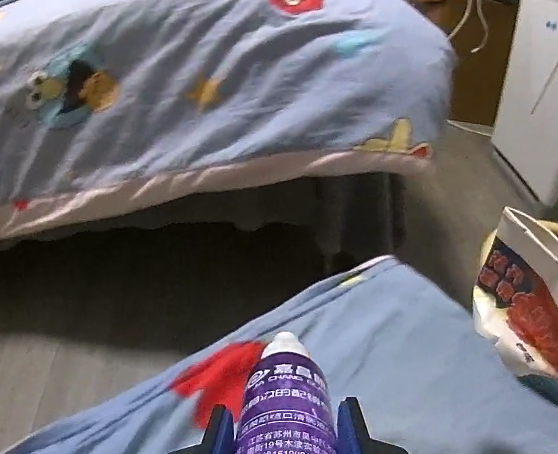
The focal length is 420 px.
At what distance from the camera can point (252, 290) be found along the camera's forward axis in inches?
28.28

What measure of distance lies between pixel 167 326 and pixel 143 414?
1.285 feet

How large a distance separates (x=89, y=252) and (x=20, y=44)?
1.500 feet

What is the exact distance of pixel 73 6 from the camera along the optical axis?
0.509 meters

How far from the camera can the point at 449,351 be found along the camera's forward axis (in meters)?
0.331

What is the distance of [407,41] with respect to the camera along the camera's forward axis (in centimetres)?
43.2

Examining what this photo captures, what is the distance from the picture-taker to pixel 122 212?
538mm

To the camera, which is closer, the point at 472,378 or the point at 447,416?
the point at 447,416

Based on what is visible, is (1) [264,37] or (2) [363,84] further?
(1) [264,37]

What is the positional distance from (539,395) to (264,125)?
39.4cm

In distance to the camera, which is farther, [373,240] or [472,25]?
[472,25]

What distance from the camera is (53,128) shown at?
518mm

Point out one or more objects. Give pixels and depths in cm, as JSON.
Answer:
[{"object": "blue cartoon blanket", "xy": [457, 407], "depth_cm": 28.7}]

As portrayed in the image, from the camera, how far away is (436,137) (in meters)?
0.420

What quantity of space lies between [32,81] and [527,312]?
630 mm

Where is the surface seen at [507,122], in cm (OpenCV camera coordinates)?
(66.0, -33.8, 108.0)

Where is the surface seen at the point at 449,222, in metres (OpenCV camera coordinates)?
(0.386, -0.020, 0.901)

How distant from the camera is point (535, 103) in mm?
922
